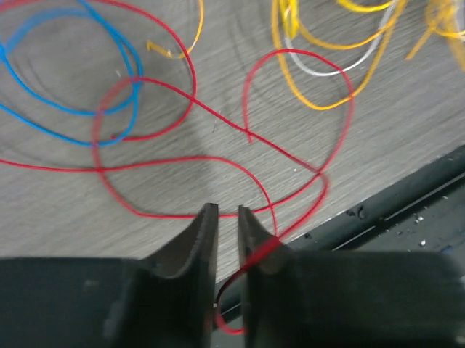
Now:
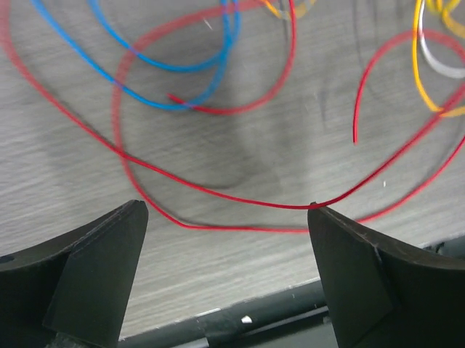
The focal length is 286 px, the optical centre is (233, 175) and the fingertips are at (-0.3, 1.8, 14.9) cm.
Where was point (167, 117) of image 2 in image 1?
[102, 152]
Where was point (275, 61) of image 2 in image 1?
[181, 92]
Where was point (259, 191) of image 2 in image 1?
[192, 196]
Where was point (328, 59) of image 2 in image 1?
[223, 83]
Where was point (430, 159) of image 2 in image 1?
[327, 144]
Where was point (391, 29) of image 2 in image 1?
[268, 51]
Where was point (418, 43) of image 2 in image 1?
[287, 58]
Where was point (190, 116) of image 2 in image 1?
[121, 147]
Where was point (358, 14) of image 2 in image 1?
[238, 44]
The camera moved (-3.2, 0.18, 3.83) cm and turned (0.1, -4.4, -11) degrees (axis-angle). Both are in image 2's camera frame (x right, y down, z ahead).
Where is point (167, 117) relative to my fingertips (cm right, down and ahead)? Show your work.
In image 1: (102, 152)
Lens distortion: small
With the camera's turn undone = (102, 152) rotated by (-0.1, 4.4, 11) degrees = (134, 131)
Shift in x = 134 − 167 = -33 px
Pixels from centre = 134 − 233 = -99 px
Depth = (focal length × move right − pixels from centre × move ahead) / shift = (286 × (-3.2) − (-99) × 3.83) / (-33) = (-915.2 − (-379.17)) / (-33) = -536.03 / (-33) = 16.2 cm
Right of the camera = (x − centre x) × depth / focal length = (167 − 233) × 16.2 / 286 = -3.7 cm
Down from the camera = (y − centre y) × depth / focal length = (117 − 175) × 16.2 / 286 = -3.3 cm
From the fingertips = (right, down, depth) − fingertips = (-3.7, -3.3, 16.2) − (-0.3, 1.8, 14.9) = (-3.4, -5.1, 1.3) cm
Would closing now pinch that exact spot? no
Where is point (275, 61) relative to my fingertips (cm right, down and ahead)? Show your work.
In image 1: (181, 92)
Lens distortion: small
With the camera's turn undone = (181, 92) rotated by (-0.1, 4.4, 11) degrees = (220, 87)
Shift in x = 220 − 275 = -55 px
Pixels from centre = 220 − 233 = -13 px
Depth = (focal length × move right − pixels from centre × move ahead) / shift = (286 × (-3.2) − (-13) × 3.83) / (-55) = (-915.2 − (-49.79)) / (-55) = -865.41 / (-55) = 15.7 cm
Right of the camera = (x − centre x) × depth / focal length = (275 − 233) × 15.7 / 286 = 2.3 cm
Down from the camera = (y − centre y) × depth / focal length = (61 − 175) × 15.7 / 286 = -6.3 cm
From the fingertips = (right, down, depth) − fingertips = (2.3, -6.3, 15.7) − (-0.3, 1.8, 14.9) = (2.6, -8.1, 0.8) cm
Would closing now pinch that exact spot? no
